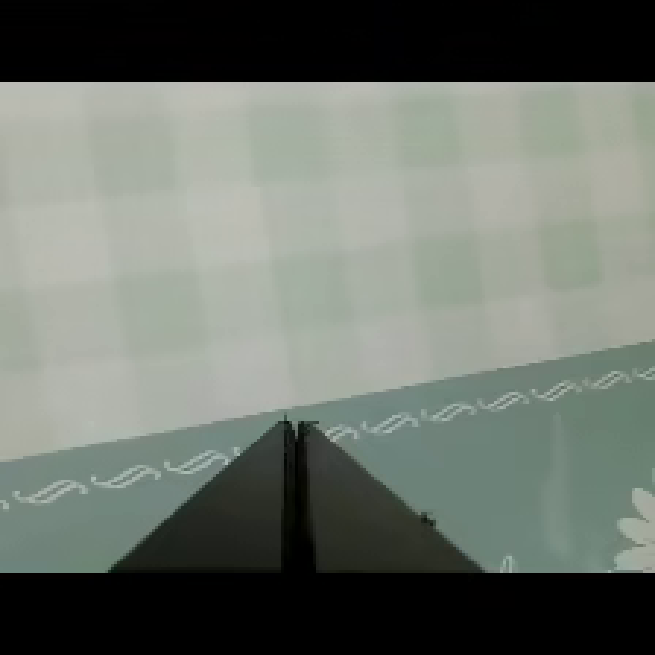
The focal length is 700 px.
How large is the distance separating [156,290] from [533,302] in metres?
0.21

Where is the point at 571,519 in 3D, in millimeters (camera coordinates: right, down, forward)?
(157, 106, 413)

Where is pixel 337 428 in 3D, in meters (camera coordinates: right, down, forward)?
(0.017, 0.047, 0.372)

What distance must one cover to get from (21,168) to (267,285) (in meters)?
0.13

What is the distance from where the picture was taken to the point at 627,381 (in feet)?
1.39

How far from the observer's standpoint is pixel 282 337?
0.36 m

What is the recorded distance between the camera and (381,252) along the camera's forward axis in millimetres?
378

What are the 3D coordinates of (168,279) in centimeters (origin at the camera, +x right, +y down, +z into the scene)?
(-6.7, -2.9, 34.6)

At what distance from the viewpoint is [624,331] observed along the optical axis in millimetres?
424

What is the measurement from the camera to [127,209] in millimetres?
340

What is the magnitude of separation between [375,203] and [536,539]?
21.4 centimetres

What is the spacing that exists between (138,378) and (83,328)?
0.04m

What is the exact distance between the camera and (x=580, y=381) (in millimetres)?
415

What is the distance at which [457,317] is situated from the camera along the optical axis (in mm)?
392

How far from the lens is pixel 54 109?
32.7 cm

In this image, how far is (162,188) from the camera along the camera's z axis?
344 millimetres

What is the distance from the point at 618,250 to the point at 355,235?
0.556ft

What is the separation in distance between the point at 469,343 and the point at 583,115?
15.2 cm
